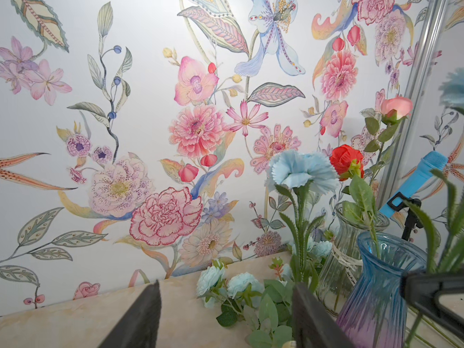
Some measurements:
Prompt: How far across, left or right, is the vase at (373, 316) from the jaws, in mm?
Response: 223 to the right

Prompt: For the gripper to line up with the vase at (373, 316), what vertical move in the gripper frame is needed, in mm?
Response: 265 down

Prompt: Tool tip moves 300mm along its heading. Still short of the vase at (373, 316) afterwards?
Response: no

